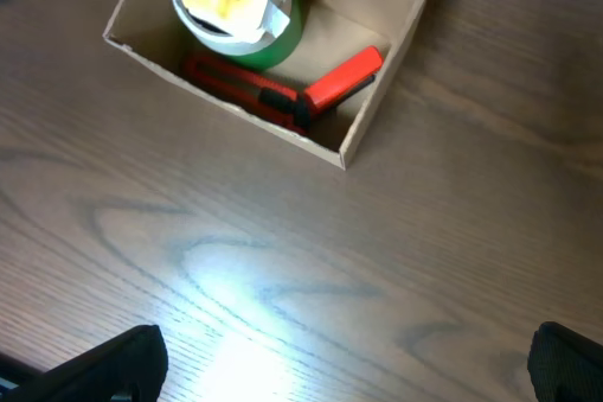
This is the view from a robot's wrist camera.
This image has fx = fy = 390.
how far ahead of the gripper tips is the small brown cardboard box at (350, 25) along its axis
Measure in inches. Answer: 13.0
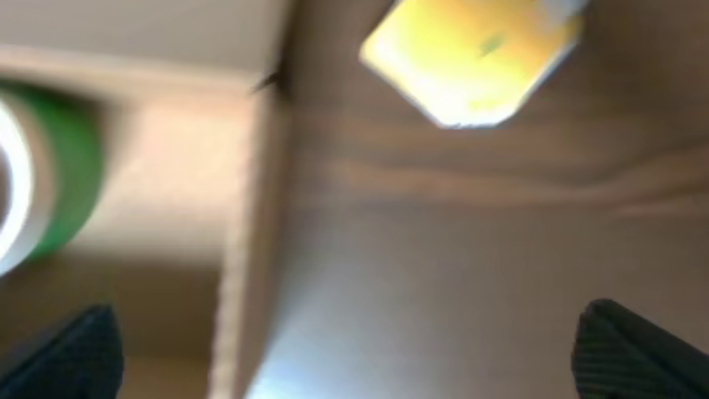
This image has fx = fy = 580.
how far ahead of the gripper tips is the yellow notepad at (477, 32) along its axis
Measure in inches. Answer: 8.7
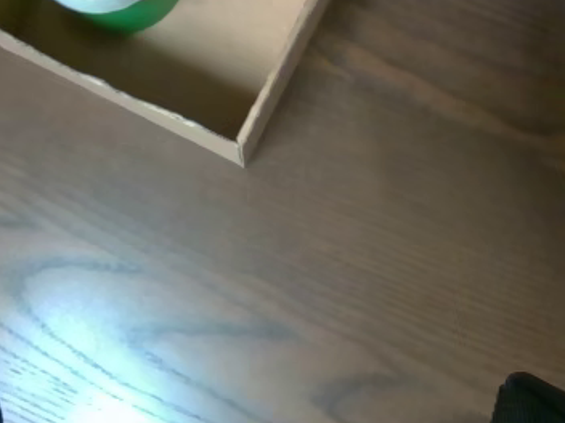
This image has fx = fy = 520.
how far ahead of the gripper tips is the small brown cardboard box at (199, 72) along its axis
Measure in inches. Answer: 12.0
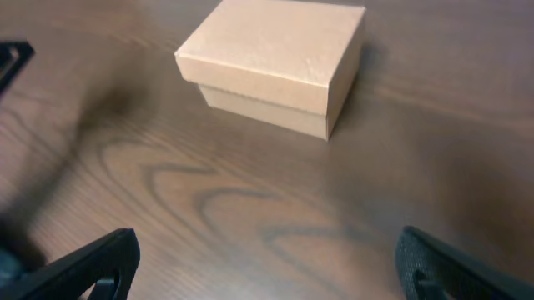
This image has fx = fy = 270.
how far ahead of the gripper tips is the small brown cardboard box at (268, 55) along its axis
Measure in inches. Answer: 9.4
